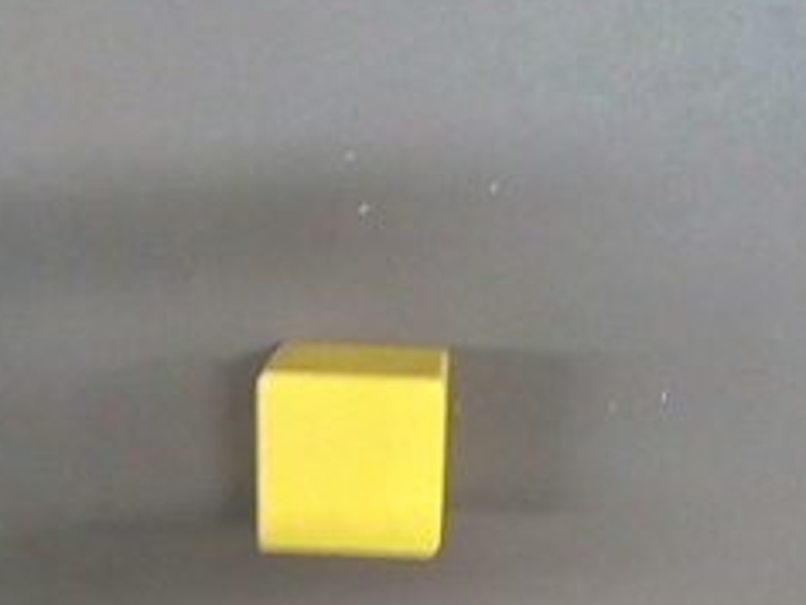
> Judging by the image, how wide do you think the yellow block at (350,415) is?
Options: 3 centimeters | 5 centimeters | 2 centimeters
5 centimeters
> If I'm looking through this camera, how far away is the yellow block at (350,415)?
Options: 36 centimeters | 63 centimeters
36 centimeters
